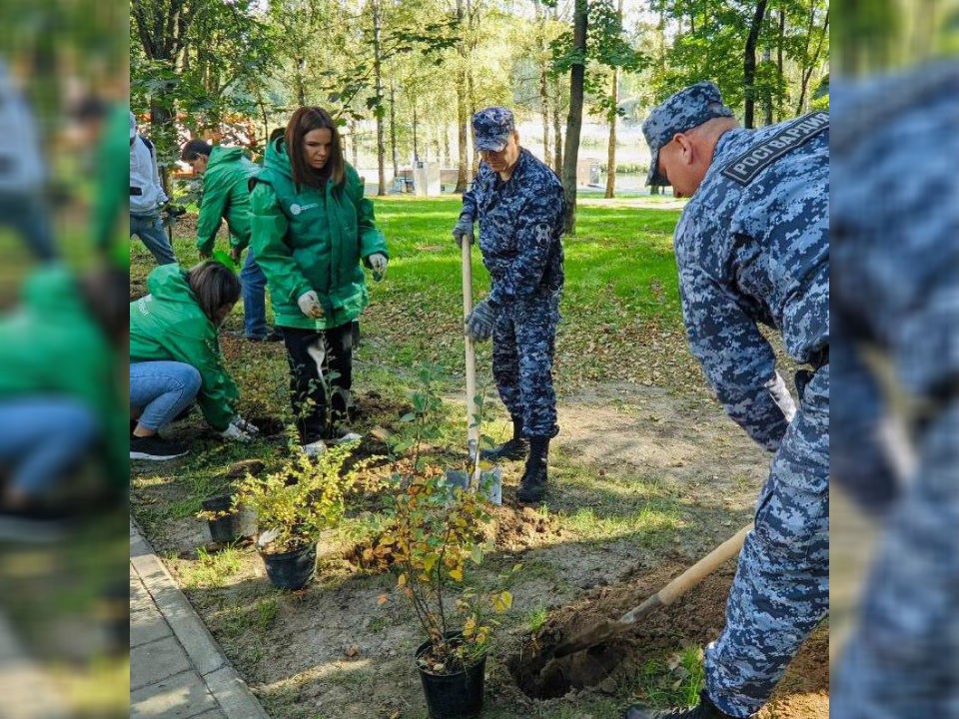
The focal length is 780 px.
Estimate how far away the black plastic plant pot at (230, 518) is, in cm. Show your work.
Edge pixels: (206, 520), (256, 520)
Physical span ≈ 26.0 cm
Apparent span = 256 - 206 = 50 px
Depth = focal length × physical span / apparent span = 780 × 26.0 / 50 = 405.6 cm
